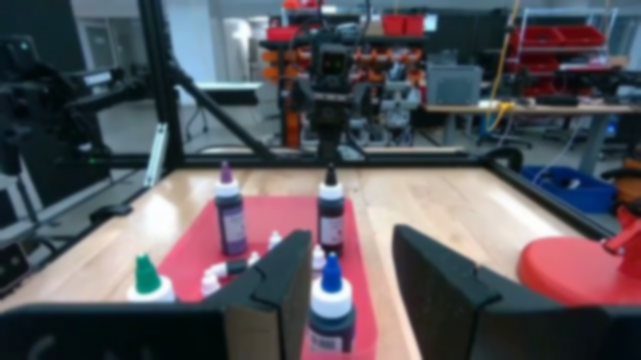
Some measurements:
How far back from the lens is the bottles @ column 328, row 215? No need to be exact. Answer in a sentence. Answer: From the viewpoint of this photo, the bottles @ column 328, row 215 are 39 cm away.
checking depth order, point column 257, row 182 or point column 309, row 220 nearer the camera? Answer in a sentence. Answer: Of point column 257, row 182 and point column 309, row 220, the shallower in depth is point column 309, row 220.
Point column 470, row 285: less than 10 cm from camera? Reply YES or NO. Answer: YES
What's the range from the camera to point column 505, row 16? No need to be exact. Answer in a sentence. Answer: The z-distance from the camera to point column 505, row 16 is 313 cm.
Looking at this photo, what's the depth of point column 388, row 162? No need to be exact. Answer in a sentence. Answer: The camera is separated from point column 388, row 162 by 75 cm.
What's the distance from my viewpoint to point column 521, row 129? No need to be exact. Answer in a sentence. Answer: Measured from the camera, point column 521, row 129 is 358 cm away.
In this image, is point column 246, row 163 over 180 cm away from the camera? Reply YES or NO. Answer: NO
